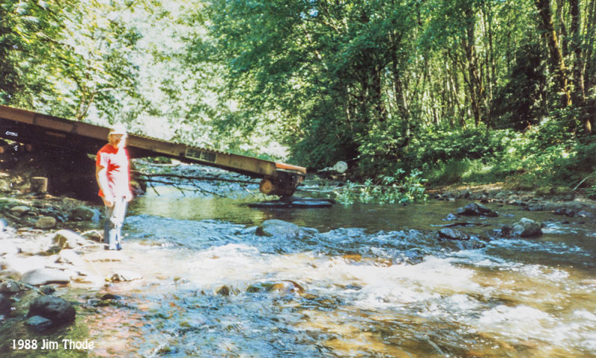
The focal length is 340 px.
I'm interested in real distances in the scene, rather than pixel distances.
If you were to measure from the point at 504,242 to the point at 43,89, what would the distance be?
1449cm

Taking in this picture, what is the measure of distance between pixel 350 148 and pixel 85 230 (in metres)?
13.5

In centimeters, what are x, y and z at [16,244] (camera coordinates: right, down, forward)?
(-436, 101, 527)

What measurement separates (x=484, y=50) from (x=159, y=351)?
74.1 feet

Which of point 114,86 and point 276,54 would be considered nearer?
point 114,86

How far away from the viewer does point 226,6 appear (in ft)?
54.6

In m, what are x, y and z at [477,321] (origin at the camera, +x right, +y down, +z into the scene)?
(1.55, 1.23, 2.95)

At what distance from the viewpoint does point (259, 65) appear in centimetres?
1525

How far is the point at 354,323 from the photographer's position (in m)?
2.91

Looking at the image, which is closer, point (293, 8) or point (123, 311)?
point (123, 311)

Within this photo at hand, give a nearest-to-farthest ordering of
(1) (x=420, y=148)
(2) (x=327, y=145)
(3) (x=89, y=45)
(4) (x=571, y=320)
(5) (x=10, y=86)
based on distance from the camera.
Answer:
1. (4) (x=571, y=320)
2. (3) (x=89, y=45)
3. (5) (x=10, y=86)
4. (1) (x=420, y=148)
5. (2) (x=327, y=145)

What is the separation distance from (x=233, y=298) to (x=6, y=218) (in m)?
6.54

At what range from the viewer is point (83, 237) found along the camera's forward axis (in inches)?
232

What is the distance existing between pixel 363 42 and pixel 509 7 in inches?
207

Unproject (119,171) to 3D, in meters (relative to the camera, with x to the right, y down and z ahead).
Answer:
(-2.80, -0.11, 5.34)

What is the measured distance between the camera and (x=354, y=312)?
10.4 feet

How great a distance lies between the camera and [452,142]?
1434 cm

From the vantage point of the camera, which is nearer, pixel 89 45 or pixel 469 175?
pixel 89 45

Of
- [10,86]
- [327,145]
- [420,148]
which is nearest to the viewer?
[10,86]

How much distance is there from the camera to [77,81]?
927 cm

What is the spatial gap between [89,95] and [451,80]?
1814 cm

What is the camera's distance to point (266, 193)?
9352 mm

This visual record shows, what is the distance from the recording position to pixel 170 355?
92.8 inches
